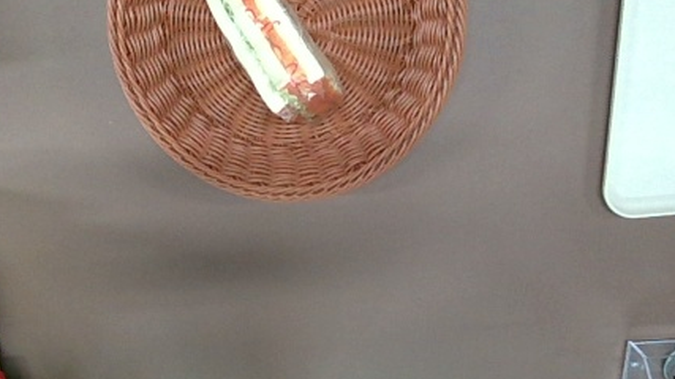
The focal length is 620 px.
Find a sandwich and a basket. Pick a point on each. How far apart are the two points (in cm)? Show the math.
Sandwich: at (272, 35), depth ≈ 46.1 cm
Basket: at (380, 112), depth ≈ 56.0 cm
Difference across the image ≈ 10.2 cm
Depth difference = 56.0 − 46.1 = 9.9 cm
Distance = √(difference across the image² + depth difference²) = √(10.2² + 9.9²) = 14.2 cm
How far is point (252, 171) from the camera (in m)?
0.565
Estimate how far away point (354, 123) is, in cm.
56.8
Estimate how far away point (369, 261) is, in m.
0.638
